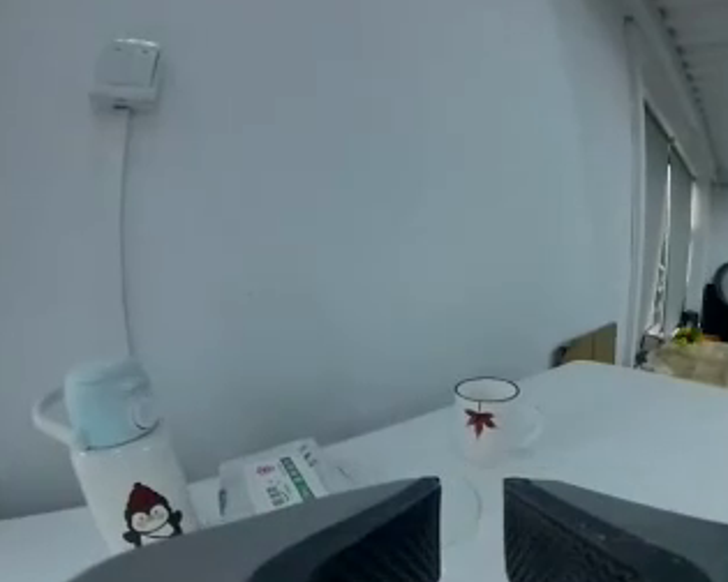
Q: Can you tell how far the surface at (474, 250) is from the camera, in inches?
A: 30.0 inches
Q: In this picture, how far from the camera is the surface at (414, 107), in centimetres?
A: 64.5 centimetres
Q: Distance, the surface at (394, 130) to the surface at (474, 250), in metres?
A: 0.316 metres
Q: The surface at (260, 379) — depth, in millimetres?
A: 539 millimetres
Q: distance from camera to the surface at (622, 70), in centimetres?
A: 124.3 centimetres
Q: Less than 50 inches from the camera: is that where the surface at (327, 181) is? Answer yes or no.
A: Yes
